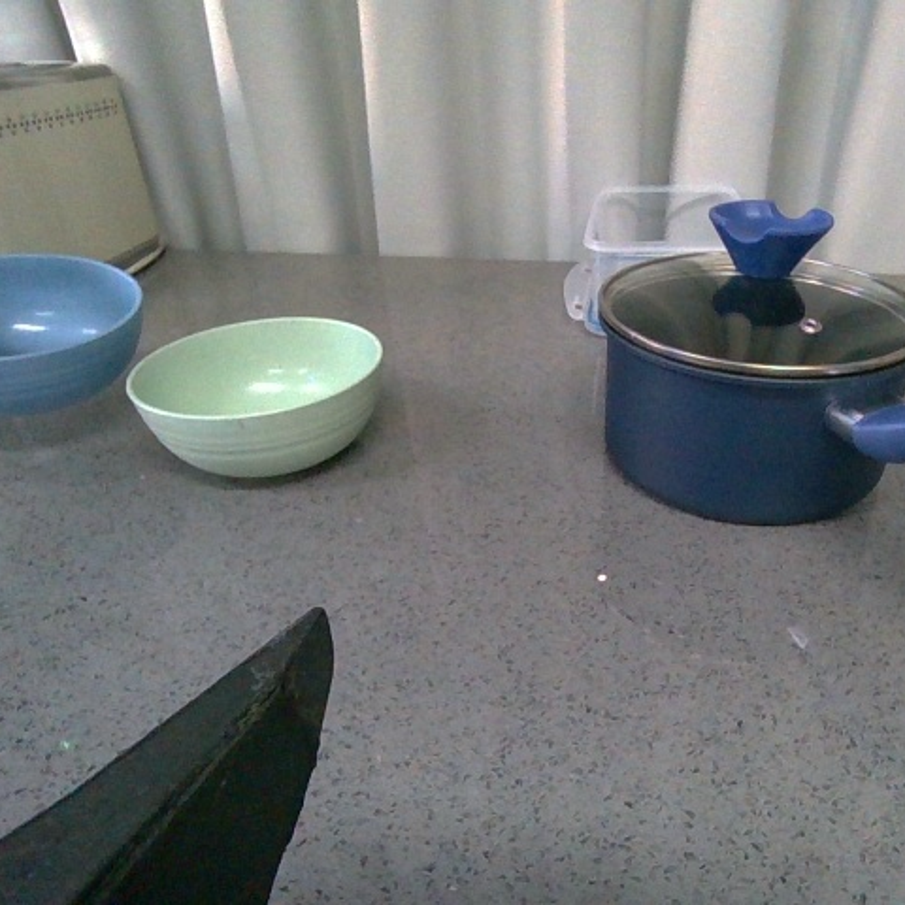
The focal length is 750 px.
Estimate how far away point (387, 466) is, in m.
0.424
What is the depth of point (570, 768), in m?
0.257
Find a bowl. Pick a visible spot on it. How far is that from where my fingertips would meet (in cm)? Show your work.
Where the fingertips would meet: pixel (623, 630), depth ≈ 10.0 cm
Bowl: pixel (251, 396), depth ≈ 46.0 cm
Forward = object depth - fingertip depth = 46.0 - 10.0 = 36.0 cm
Right of the fingertips ≈ -20.0 cm
Down from the fingertips ≈ -6.2 cm
Total distance = sqrt(forward^2 + right^2 + down^2) = sqrt(36.0^2 + (-20.0)^2 + (-6.2)^2) = 41.6 cm
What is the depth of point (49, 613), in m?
0.323
